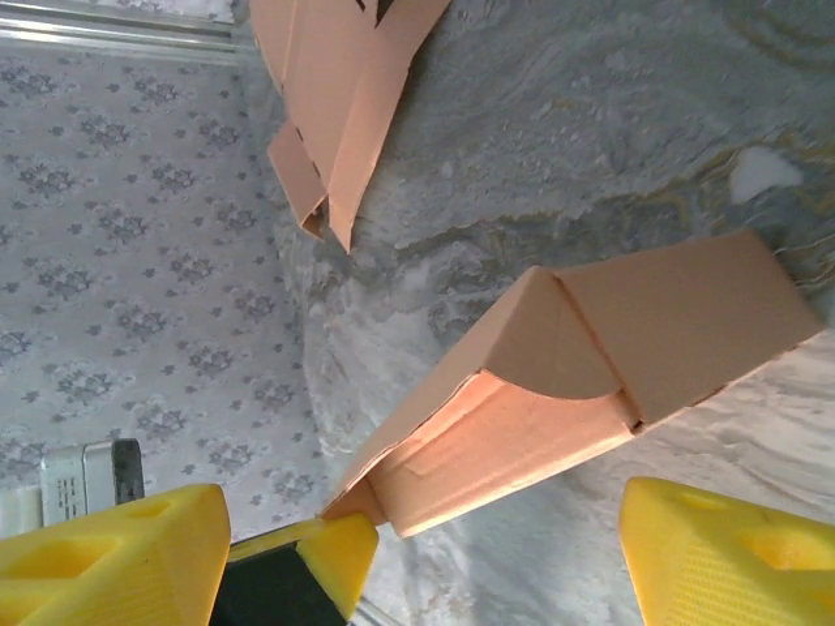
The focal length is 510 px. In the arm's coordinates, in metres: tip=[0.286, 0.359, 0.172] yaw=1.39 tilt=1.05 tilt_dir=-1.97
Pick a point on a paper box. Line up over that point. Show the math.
Paper box: at (592, 352)
Going straight down, the gripper lands at: (604, 438)
Error right in the picture ≈ -0.006 m
Error up in the picture ≈ 0.018 m
Picture right, in the arm's axes = (cos(yaw), sin(yaw)) = (cos(1.39), sin(1.39)) = (0.180, 0.984)
Picture up, in the arm's axes = (-sin(yaw), cos(yaw)) = (-0.984, 0.180)
Move = error right × picture right + error up × picture up = -0.006 × (0.180, 0.984) + 0.018 × (-0.984, 0.180) = (-0.019, -0.003) m
Target = tip + move = (0.286, 0.359) + (-0.019, -0.003) = (0.267, 0.356) m
Distance to move = √((-0.019)² + (-0.003)²) = 0.019 m
Already lined up (within 0.02 m)? 0.019 < 0.02, so yes
